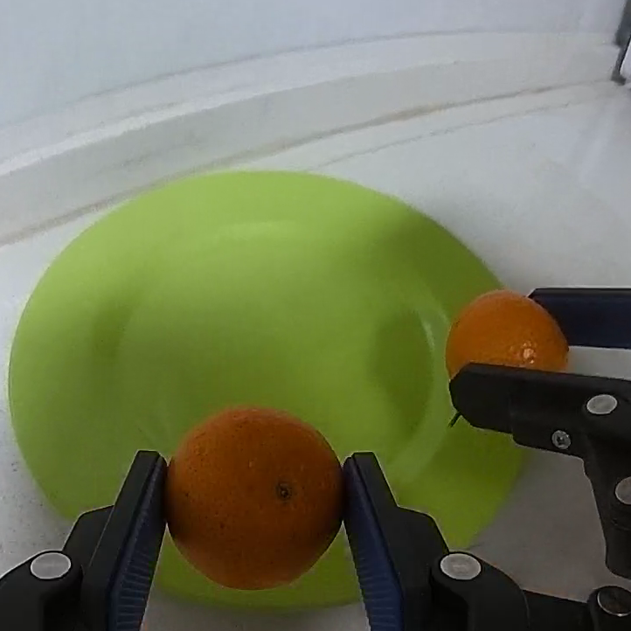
**Question:** Is the big orange at pixel 253,491 located up or down from the green plate at pixel 311,298, as seen in the picture?
**Answer:** down

**Question:** Does sliding the big orange at pixel 253,491 across to the green plate at pixel 311,298 bring it closer to the camera or take it farther from the camera?
**Answer:** farther

**Question:** Is the big orange at pixel 253,491 narrow enough to fit between gripper fingers opened all the way to 2 centimeters? Return a boolean.
**Answer:** false

